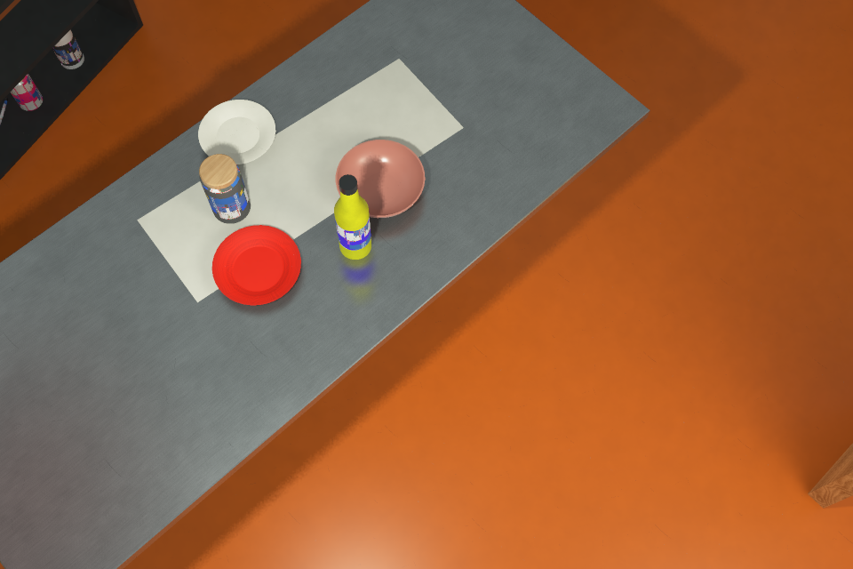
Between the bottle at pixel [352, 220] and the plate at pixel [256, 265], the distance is 23 centimeters.
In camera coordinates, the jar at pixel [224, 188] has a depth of 160 centimeters.
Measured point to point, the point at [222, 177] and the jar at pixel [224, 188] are 2 centimeters apart.
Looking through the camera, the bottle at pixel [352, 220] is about 155 centimeters away.
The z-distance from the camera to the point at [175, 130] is 256 centimeters.
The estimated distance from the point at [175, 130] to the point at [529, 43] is 114 centimeters.
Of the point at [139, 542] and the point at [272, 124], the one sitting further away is the point at [272, 124].
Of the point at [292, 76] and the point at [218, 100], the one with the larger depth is the point at [218, 100].
